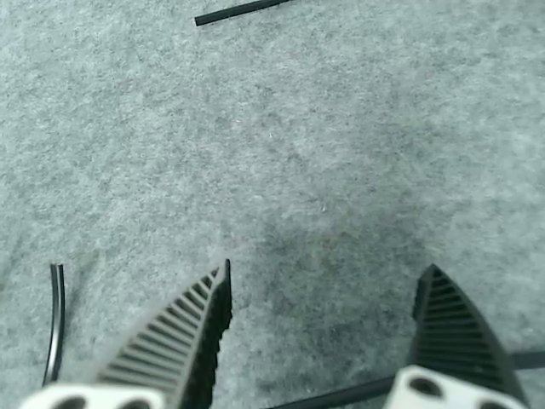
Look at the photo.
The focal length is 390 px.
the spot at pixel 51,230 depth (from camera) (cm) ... 17
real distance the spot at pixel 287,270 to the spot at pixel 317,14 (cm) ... 11
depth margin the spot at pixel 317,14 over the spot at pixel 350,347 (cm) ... 4
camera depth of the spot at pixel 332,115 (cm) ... 16
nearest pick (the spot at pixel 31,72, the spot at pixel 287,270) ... spot at pixel 287,270
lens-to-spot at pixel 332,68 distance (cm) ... 16
